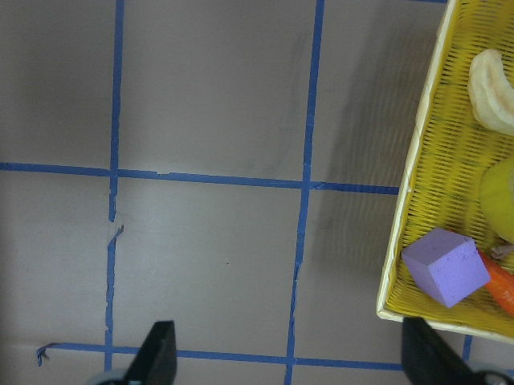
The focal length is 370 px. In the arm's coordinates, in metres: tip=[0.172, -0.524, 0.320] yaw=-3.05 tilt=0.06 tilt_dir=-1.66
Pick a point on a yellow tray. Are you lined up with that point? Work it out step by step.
Yellow tray: at (452, 150)
Where the gripper would land: (267, 227)
Offset right in the picture: about 0.232 m
Offset up in the picture: about 0.093 m
Picture right, in the arm's axes = (cos(yaw), sin(yaw)) = (cos(-3.05), sin(-3.05)) = (-0.996, -0.091)
Picture up, in the arm's axes = (-sin(yaw), cos(yaw)) = (0.091, -0.996)
Move = offset right * picture right + offset up * picture up = 0.232 * (-0.996, -0.091) + 0.093 * (0.091, -0.996) = (-0.223, -0.114) m
Goal = tip + move = (0.172, -0.524) + (-0.223, -0.114) = (-0.051, -0.638) m
Distance to move = sqrt((-0.223)^2 + (-0.114)^2) = 0.250 m
Lined up (within 0.02 m)? 0.250 >= 0.02, so no
